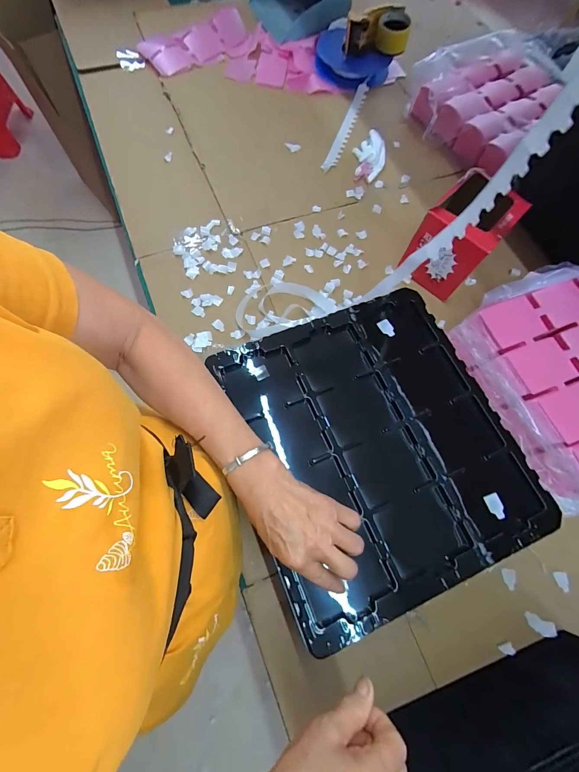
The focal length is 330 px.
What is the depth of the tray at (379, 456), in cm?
43.5
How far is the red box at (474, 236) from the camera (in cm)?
62.8
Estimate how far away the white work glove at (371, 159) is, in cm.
79.1
